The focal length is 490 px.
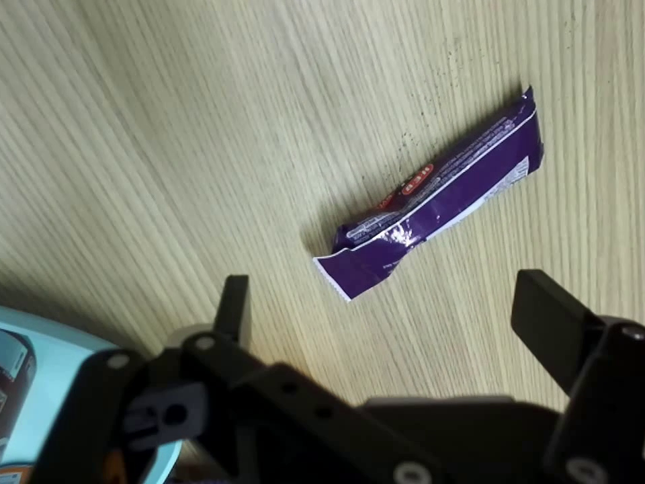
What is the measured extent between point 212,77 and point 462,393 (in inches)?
11.45

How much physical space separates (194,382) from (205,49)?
0.566ft

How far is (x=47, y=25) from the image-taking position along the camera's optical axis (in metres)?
0.204

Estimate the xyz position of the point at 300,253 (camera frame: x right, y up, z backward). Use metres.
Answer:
(-0.013, -0.007, -0.288)

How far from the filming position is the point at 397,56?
0.250 metres

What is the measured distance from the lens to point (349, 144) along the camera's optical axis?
0.265 meters

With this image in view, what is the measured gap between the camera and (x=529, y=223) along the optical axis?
1.056 ft

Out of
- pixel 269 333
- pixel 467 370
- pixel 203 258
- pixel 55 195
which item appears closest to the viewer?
pixel 55 195

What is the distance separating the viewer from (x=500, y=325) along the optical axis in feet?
1.172

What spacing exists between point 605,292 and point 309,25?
0.287 metres

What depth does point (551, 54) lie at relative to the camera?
272 mm

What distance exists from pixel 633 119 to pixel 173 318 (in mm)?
299

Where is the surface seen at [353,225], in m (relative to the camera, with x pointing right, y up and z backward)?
(0.016, 0.009, -0.265)

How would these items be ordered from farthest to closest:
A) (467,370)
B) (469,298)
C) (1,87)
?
(467,370), (469,298), (1,87)

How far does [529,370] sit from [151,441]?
1.148 feet

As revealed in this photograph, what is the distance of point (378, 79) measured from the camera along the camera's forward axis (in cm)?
25.3

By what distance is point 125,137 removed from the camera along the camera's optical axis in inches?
9.19

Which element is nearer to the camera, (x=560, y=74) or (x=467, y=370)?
(x=560, y=74)

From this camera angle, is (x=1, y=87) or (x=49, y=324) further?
(x=49, y=324)

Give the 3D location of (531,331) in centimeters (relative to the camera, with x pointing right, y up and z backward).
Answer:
(6.3, -2.7, -15.3)

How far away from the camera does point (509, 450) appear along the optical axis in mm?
84

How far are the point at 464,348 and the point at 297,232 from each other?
161 mm
